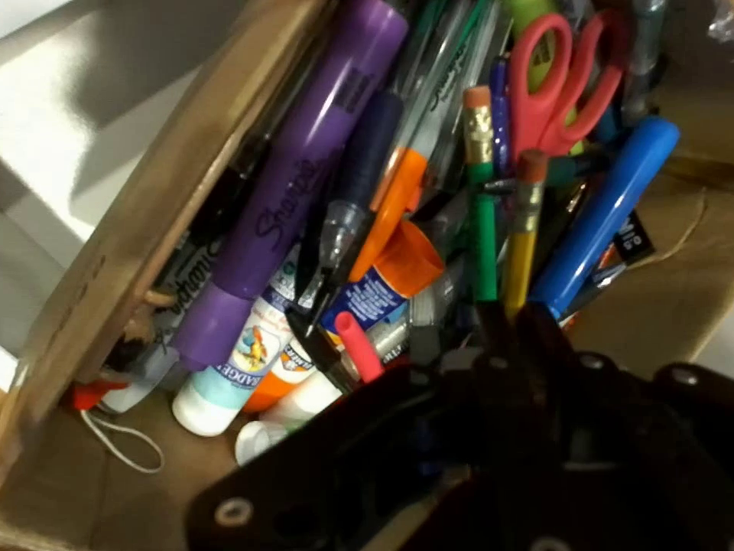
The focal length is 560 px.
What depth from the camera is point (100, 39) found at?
0.962ft

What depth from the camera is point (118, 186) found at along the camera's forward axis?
32.2 cm

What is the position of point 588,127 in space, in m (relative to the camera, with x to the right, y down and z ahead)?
(0.090, -0.060, 0.221)

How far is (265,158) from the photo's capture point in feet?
0.552

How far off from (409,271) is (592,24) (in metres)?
0.112

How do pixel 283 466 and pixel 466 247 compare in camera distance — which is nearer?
pixel 283 466

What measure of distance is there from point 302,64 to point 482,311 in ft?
0.291

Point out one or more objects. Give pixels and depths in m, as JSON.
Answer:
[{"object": "yellow pencil", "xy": [521, 241], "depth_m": 0.157}, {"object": "green pencil", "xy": [484, 237], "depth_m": 0.204}]

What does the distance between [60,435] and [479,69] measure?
17.8 cm

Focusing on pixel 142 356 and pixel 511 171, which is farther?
pixel 511 171

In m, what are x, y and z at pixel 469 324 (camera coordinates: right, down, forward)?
(0.044, 0.021, 0.238)

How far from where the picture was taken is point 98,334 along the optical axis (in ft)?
0.488

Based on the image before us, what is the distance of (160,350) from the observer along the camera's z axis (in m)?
0.185

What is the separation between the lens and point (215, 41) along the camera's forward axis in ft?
1.016

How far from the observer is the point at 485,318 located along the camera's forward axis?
0.152m

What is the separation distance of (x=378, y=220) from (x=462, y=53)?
6.6 cm

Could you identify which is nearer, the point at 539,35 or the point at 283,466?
the point at 283,466

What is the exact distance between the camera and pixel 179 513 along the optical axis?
18.2cm
